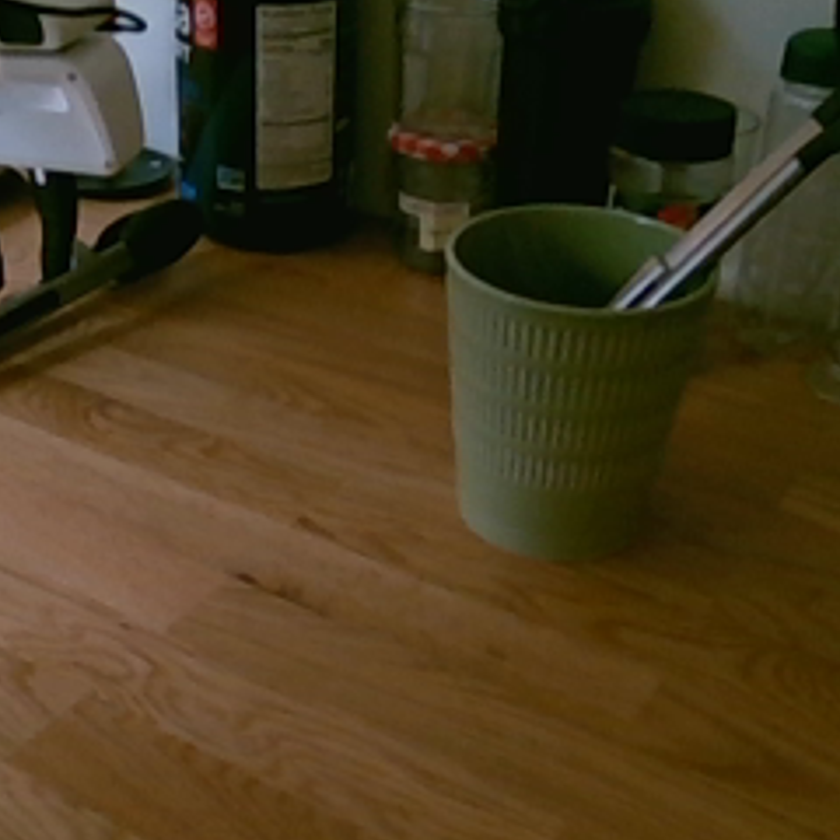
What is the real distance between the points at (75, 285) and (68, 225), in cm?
4.6
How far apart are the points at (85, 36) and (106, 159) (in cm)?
6.8
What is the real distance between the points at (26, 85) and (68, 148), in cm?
4.2
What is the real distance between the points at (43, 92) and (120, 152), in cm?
5.6
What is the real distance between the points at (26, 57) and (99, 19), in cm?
4.7
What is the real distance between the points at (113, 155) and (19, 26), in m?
0.09
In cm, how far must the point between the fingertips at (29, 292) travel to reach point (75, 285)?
3.7
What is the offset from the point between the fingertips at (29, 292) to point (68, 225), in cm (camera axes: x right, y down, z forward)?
3.3, -3.5, -5.1
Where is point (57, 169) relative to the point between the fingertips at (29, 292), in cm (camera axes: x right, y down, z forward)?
3.1, -6.3, -8.2
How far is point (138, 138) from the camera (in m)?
0.81
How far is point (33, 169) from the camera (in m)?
0.83
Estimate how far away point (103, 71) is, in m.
0.77
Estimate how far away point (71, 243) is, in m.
0.86
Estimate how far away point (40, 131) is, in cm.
80.3
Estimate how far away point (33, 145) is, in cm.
81.1
